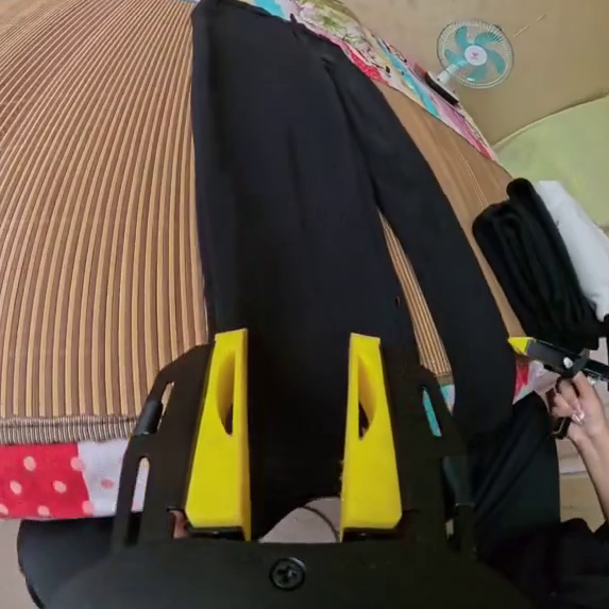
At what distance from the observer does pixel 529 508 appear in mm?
391

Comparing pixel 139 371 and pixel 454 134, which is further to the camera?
pixel 454 134

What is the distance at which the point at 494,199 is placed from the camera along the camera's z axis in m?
0.837

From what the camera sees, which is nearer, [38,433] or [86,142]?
[38,433]

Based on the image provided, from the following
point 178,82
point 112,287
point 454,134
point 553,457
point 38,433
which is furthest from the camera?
point 454,134

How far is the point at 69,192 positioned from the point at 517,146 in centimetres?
260.5

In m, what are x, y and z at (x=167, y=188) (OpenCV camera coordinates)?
(-0.122, -0.107, 0.248)

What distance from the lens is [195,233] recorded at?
0.798 ft

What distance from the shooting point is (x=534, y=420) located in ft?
1.664

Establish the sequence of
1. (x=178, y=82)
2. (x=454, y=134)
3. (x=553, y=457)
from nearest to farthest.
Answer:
(x=178, y=82) → (x=553, y=457) → (x=454, y=134)

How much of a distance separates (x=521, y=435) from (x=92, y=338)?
2.320 feet

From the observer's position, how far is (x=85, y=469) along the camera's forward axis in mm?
137

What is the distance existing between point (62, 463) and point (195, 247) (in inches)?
7.34

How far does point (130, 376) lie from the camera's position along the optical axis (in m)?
0.169

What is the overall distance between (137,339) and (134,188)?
0.139 m

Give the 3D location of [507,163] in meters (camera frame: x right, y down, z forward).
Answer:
(1.481, -1.085, 1.816)

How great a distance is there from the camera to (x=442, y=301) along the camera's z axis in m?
0.376

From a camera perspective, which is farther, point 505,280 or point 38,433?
point 505,280

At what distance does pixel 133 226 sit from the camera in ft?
0.710

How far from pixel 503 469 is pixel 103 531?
63.7 centimetres

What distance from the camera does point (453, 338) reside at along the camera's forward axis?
1.195ft

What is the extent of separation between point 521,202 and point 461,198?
146 millimetres

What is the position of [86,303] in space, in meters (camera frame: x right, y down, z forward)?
(-0.148, -0.005, 0.174)
